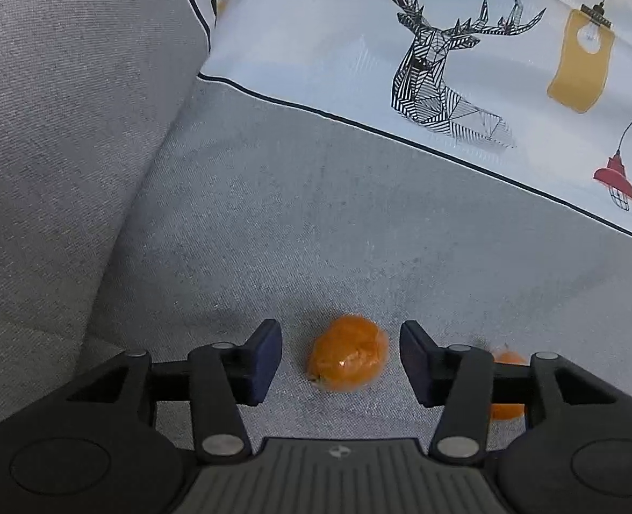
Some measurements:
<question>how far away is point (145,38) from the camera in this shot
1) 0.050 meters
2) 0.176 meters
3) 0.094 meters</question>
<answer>2</answer>
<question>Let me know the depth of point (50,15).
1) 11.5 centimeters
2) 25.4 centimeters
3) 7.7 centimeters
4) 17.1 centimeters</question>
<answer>1</answer>
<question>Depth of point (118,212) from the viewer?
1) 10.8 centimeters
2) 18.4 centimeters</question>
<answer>2</answer>
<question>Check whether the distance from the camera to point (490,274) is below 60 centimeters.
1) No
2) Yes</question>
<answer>2</answer>
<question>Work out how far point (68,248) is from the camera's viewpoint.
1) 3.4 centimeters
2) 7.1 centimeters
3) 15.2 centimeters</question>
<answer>3</answer>
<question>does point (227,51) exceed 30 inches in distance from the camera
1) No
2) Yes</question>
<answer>1</answer>
